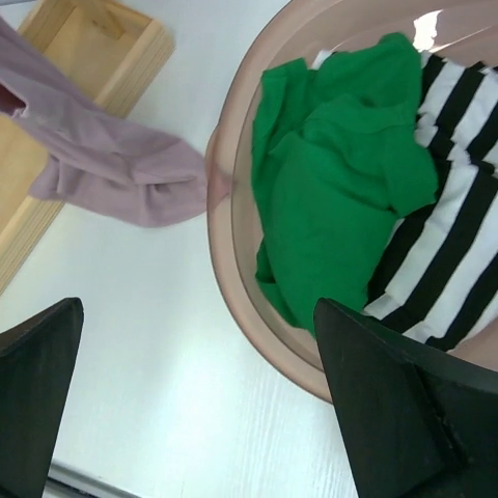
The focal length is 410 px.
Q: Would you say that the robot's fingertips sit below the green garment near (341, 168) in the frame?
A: Yep.
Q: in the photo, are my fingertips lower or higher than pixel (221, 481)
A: Higher.
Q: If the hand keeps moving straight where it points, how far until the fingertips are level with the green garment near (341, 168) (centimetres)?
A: 19.7
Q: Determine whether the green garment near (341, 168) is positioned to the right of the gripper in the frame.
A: Yep.
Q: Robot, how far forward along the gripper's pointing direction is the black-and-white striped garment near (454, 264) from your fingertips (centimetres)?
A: 12.2
